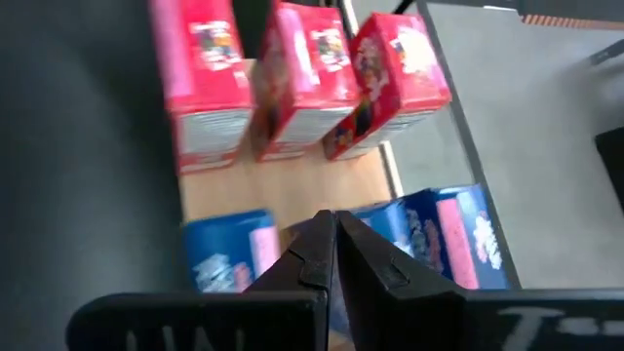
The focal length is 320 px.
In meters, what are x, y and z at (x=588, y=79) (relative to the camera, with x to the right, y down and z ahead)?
(1.856, -0.629, 2.098)

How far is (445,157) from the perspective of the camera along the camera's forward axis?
151.7 cm

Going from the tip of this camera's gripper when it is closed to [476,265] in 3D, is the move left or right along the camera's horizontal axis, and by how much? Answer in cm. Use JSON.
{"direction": "right", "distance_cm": 8.7}

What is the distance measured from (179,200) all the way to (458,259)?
242mm

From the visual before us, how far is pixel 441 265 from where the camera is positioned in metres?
0.19

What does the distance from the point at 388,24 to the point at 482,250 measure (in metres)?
0.16

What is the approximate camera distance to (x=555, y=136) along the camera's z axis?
1.83 meters

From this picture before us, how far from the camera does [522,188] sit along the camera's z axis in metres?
1.63

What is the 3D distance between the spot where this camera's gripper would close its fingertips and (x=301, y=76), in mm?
107

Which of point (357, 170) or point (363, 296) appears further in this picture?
point (357, 170)

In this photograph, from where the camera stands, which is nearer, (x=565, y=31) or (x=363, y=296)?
(x=363, y=296)

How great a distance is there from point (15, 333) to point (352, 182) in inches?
11.69

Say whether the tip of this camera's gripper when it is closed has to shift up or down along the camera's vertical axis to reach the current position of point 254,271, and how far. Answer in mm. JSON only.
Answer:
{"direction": "down", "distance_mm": 25}

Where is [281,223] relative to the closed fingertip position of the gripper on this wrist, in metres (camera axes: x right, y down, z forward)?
(-0.036, 0.026, 0.172)

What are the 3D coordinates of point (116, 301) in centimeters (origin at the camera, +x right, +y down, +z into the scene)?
(-2.2, 1.4, 3.5)

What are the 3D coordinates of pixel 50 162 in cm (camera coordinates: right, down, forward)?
(-22.6, -1.0, 27.3)

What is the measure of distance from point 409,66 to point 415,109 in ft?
0.10

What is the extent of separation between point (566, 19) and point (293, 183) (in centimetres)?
281.7

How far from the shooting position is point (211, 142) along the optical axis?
0.20 m

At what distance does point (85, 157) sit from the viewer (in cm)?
28.3

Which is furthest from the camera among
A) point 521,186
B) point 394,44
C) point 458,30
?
point 458,30

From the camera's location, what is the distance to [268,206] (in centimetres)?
28.2

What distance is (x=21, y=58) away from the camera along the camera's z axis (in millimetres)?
286

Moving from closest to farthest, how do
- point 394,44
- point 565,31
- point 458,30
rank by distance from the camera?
point 394,44 < point 458,30 < point 565,31

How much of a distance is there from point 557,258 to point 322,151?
1.84 meters

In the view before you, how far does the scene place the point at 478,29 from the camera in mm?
1852

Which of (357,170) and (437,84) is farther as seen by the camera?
(357,170)
